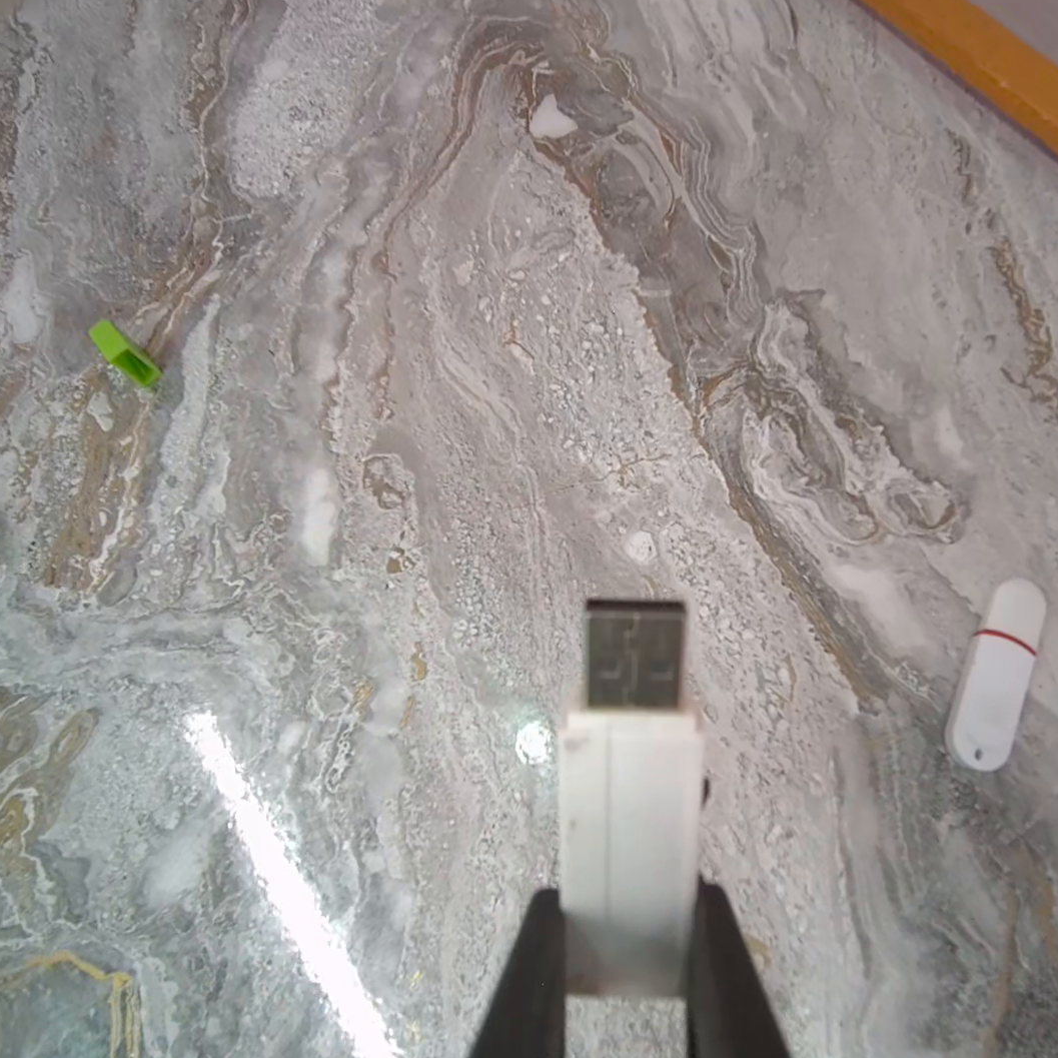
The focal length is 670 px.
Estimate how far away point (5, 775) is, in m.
0.218
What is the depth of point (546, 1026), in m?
0.068
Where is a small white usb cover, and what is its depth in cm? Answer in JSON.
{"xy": [995, 674], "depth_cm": 20.8}
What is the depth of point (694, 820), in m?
0.082
